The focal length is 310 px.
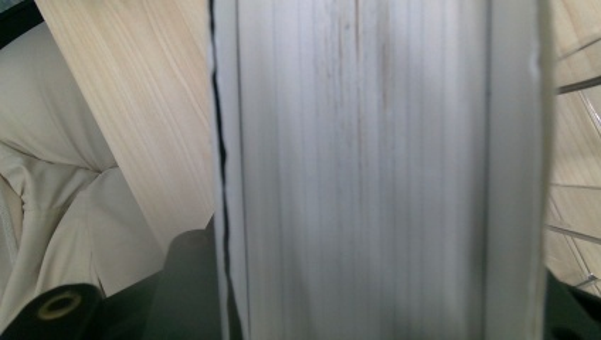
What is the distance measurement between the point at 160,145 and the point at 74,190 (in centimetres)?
18.0

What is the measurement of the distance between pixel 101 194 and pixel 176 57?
0.680ft

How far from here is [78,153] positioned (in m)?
0.37

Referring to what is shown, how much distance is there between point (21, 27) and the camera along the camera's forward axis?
420mm

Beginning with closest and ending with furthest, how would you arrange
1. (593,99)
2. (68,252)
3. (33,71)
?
(593,99) → (68,252) → (33,71)

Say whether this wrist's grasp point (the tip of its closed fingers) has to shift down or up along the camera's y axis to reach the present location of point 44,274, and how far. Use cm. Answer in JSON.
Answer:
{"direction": "down", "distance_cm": 10.3}

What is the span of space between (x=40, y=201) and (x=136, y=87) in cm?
18.6

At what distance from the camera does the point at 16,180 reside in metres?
0.32

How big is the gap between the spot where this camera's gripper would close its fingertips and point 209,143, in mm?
169

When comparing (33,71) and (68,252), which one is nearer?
(68,252)

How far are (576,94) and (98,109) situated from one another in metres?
0.38

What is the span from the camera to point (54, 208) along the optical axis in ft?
1.09

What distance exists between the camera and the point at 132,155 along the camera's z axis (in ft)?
0.86

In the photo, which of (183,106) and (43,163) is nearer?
(183,106)

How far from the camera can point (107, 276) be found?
0.33 m

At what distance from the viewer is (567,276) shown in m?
0.24

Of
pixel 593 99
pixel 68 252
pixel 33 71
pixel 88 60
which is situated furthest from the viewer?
pixel 33 71

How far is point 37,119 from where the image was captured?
34.3 centimetres

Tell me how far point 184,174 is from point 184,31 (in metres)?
0.12

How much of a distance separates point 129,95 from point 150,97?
19 mm

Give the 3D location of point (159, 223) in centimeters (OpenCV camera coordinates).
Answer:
(-12.0, 4.6, 26.3)

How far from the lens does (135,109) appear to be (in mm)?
260

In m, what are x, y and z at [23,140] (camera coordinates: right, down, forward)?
(-0.307, -0.032, 0.340)

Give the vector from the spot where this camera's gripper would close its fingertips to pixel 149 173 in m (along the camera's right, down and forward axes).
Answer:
(-0.137, -0.003, 0.149)

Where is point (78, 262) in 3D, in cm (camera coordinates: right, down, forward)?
(-23.6, 9.9, 32.5)

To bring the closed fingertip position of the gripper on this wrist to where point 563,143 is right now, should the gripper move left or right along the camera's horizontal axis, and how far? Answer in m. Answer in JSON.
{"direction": "right", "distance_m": 0.193}

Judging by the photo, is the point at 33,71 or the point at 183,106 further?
the point at 33,71
